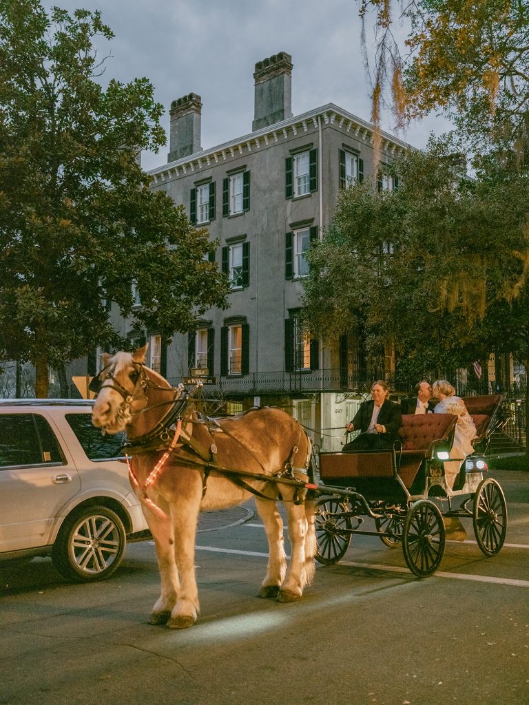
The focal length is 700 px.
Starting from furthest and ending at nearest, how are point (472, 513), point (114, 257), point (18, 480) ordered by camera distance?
point (114, 257) → point (472, 513) → point (18, 480)

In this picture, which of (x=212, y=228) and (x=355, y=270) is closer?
(x=355, y=270)

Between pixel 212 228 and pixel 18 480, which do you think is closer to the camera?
pixel 18 480

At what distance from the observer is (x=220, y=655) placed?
4.80 meters

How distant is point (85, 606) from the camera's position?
6402 millimetres

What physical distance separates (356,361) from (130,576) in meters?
24.2

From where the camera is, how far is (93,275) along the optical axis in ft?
60.4

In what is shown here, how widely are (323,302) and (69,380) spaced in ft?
74.4

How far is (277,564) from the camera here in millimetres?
6613

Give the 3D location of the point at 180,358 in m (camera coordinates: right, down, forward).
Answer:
(-4.36, 0.31, 36.44)

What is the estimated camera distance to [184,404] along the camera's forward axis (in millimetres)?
5848

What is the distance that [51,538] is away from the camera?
23.2 ft

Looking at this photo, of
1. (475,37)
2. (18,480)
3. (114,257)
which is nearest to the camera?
(18,480)

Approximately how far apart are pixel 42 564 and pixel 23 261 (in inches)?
415

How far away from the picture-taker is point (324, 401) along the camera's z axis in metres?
30.7

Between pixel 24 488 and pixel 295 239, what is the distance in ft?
88.2

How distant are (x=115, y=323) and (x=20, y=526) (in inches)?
1365

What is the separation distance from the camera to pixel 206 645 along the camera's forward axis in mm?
5031

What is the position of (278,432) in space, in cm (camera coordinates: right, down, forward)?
(14, 79, 691)

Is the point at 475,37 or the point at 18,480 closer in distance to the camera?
the point at 18,480

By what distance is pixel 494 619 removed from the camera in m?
5.61

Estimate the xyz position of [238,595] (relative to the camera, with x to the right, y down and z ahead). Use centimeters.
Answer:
(-25, 232, 667)

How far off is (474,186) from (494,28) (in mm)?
8518
